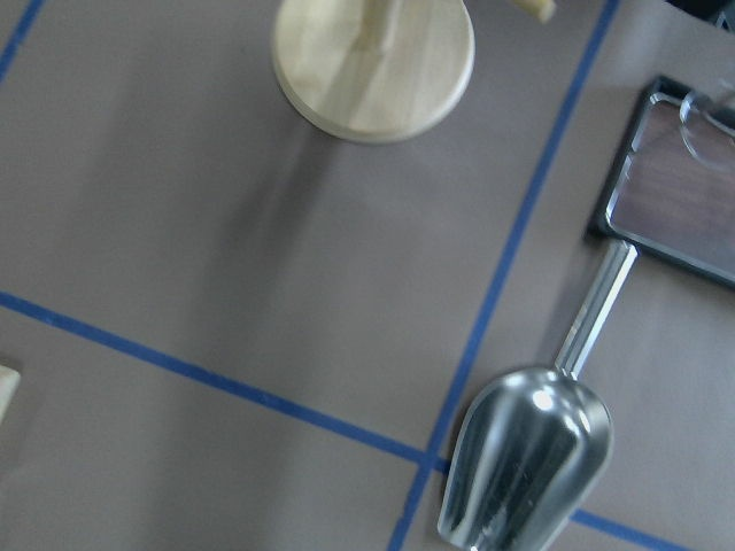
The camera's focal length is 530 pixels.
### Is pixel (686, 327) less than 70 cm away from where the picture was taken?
Yes

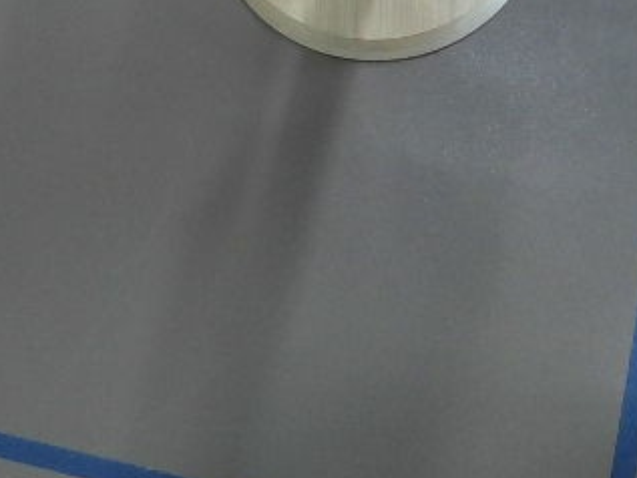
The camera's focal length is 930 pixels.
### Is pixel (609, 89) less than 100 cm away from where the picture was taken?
Yes

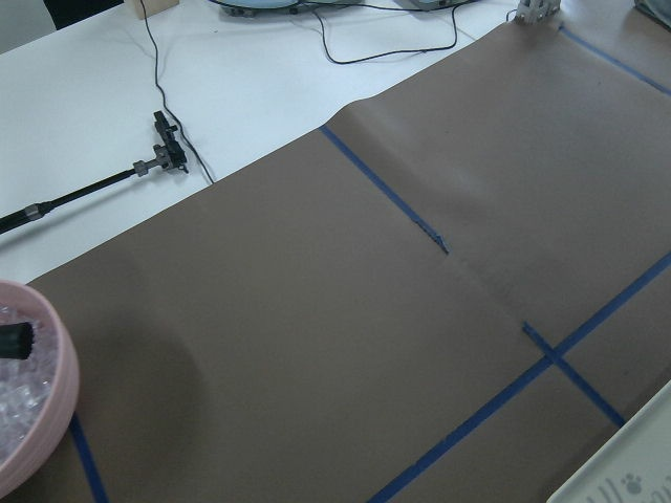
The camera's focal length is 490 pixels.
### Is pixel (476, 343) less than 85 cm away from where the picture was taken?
Yes

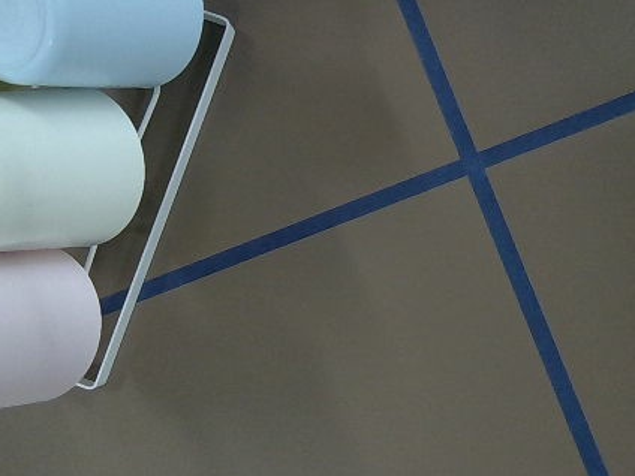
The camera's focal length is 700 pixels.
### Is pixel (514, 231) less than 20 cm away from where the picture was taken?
No

